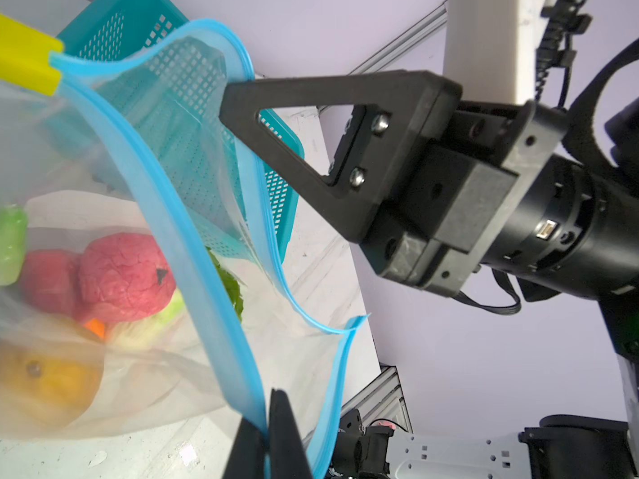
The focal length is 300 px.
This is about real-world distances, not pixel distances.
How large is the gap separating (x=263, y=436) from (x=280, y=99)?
11.0cm

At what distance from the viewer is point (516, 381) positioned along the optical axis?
718 mm

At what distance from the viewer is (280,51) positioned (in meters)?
0.678

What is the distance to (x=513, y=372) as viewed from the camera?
0.719 meters

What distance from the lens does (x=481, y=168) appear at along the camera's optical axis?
10.2cm

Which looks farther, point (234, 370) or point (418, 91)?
point (418, 91)

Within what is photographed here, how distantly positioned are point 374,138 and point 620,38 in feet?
2.370

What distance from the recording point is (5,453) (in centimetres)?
24.1

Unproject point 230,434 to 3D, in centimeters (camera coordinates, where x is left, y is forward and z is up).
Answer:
(13.2, 42.9, -26.6)

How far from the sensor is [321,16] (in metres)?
0.624

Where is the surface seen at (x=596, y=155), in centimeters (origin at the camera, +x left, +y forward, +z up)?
(-11.8, 15.5, 3.4)

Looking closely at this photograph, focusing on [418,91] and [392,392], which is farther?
[392,392]

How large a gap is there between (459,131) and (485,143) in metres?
0.013

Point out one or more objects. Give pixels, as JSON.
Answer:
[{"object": "zipper", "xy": [167, 232]}]

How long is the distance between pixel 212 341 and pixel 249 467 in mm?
29

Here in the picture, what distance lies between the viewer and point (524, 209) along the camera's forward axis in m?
0.139

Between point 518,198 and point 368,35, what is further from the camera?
point 368,35

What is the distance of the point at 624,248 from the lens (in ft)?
0.508
